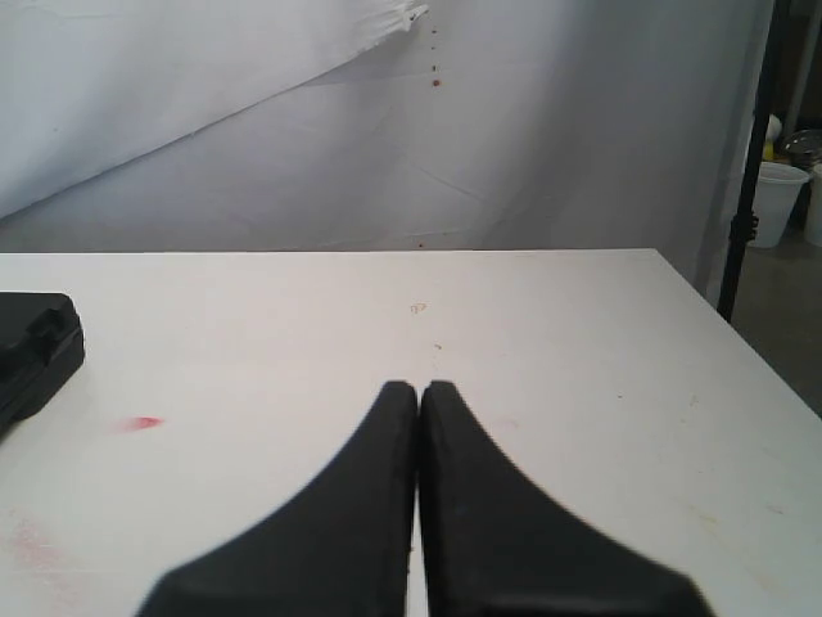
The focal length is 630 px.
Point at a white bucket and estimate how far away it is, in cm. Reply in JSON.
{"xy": [780, 180], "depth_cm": 261.7}
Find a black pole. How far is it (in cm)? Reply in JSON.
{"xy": [743, 225], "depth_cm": 95.5}
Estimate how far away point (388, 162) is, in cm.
96.6
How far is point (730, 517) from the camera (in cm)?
37.2
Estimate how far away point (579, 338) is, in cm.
54.8
